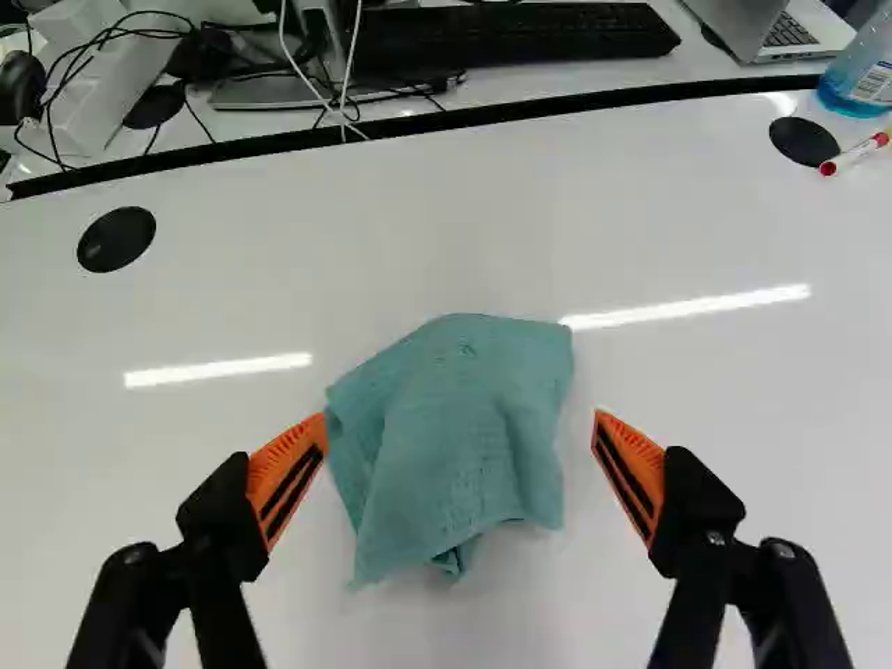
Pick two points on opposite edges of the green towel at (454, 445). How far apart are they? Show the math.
Physical size: about 19.6 cm
Edges: (442, 316), (466, 567)
Apparent size = sqrt((466 - 442)^2 + (567 - 316)^2) = 252 px
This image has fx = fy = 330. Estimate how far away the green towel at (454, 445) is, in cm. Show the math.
Depth = focal length * physical size / apparent size = 330 * 19.6 / 252 = 25.7 cm
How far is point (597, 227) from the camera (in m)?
0.355
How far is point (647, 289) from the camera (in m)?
0.327
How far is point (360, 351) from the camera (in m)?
0.313
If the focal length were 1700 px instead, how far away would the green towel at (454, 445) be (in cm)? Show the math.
Depth = focal length * physical size / apparent size = 1700 * 19.6 / 252 = 132.2 cm
